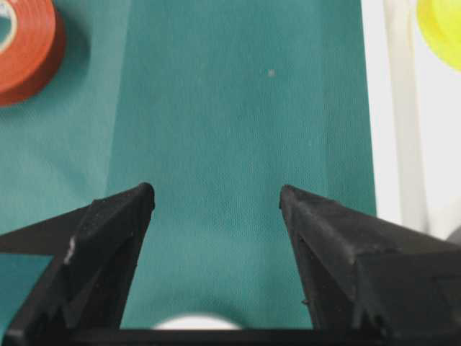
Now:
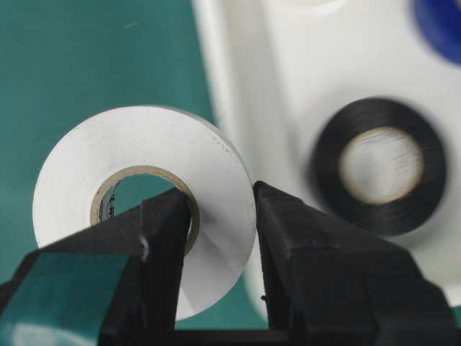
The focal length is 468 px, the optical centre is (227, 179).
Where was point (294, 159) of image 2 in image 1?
hidden
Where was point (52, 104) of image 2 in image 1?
[176, 137]
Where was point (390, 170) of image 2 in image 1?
out of view
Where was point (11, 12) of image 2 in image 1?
[149, 26]
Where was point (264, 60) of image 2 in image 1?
[409, 142]
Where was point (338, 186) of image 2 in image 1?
out of view
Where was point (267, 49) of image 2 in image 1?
[414, 131]
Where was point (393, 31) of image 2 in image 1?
out of view
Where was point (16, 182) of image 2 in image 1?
hidden
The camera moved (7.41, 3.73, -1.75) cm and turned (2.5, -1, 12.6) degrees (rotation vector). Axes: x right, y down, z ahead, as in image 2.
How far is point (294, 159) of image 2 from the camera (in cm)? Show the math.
Same point in image 1: hidden, so can't triangulate
Depth by eye ~ 25.6 cm
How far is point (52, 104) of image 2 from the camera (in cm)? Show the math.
Same point in image 1: (176, 137)
Lens distortion: small
With the camera's turn undone = (176, 137) rotated by (-2.5, 1, -12.6) degrees = (179, 169)
Disparity in x = 179 - 52 = 127 px
Pixels from centre = 179 - 227 = -48 px
Depth = (focal length * move right - pixels from centre * move ahead) / disparity = (468 * 7.41 - (-48) * (-1.75)) / 127 = (3467.88 - 84) / 127 = 3383.88 / 127 = 26.6 cm
